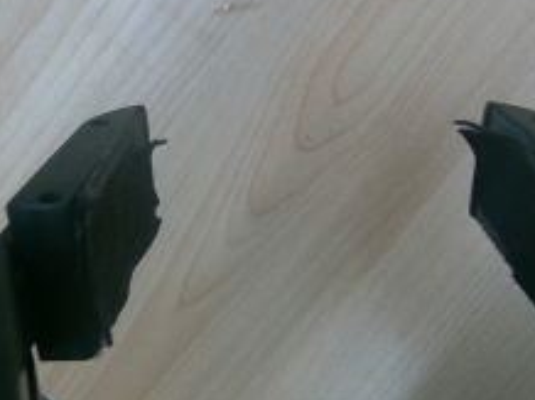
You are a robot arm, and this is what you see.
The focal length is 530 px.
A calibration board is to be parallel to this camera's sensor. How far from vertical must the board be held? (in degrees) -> 77°
